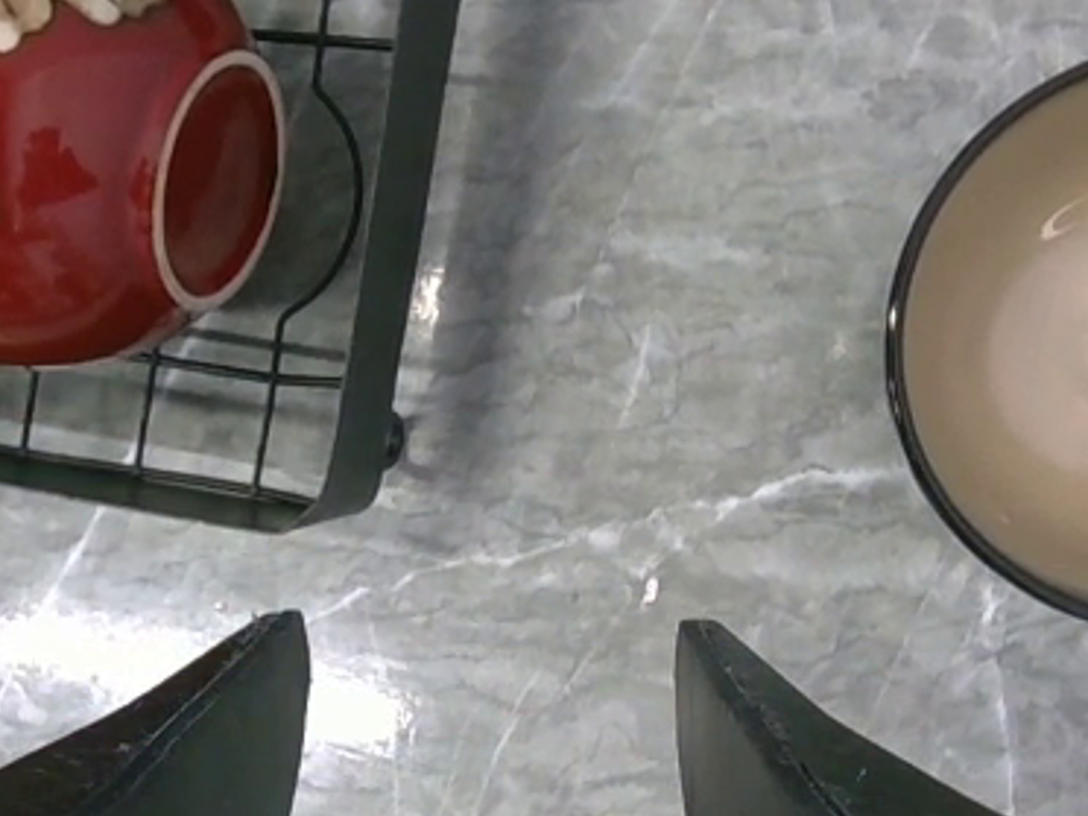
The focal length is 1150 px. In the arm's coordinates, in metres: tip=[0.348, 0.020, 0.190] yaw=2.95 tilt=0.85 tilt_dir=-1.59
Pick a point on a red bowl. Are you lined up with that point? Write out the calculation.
Red bowl: at (77, 80)
Going straight down, the gripper lands at: (632, 537)
Gap right in the picture: about -0.101 m
Gap up in the picture: about 0.100 m
Picture right, in the arm's axes = (cos(yaw), sin(yaw)) = (cos(2.95), sin(2.95)) = (-0.982, 0.190)
Picture up, in the arm's axes = (-sin(yaw), cos(yaw)) = (-0.190, -0.982)
Move = gap right * picture right + gap up * picture up = -0.101 * (-0.982, 0.190) + 0.100 * (-0.190, -0.982) = (0.080, -0.117) m
Target = tip + move = (0.348, 0.020) + (0.080, -0.117) = (0.428, -0.097) m
Distance to move = sqrt(0.080^2 + (-0.117)^2) = 0.142 m
Lined up (within 0.02 m)? 0.142 >= 0.02, so no
